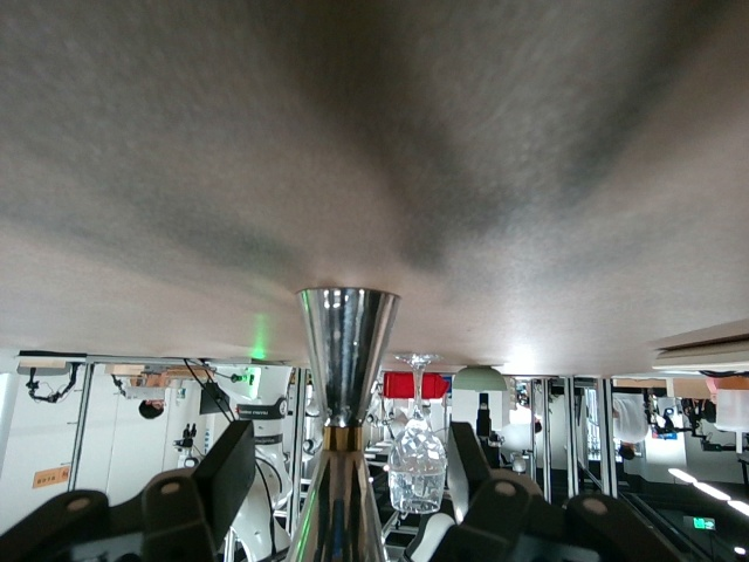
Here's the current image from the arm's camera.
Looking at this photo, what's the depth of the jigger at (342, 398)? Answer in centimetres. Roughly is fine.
17cm.
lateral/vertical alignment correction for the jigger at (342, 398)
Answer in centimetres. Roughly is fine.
Left by 0cm, up by 2cm.
